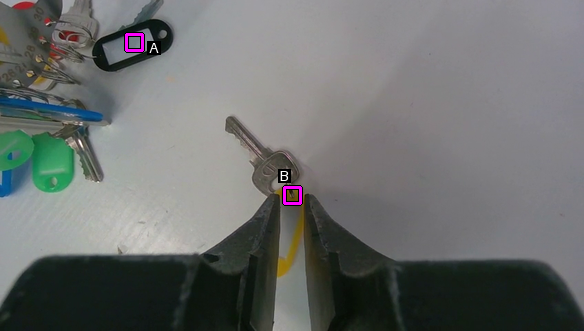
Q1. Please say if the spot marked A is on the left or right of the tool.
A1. Going by the photo, left.

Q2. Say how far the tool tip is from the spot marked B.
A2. That's about 0.008 metres.

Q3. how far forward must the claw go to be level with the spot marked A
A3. 0.087 metres ahead.

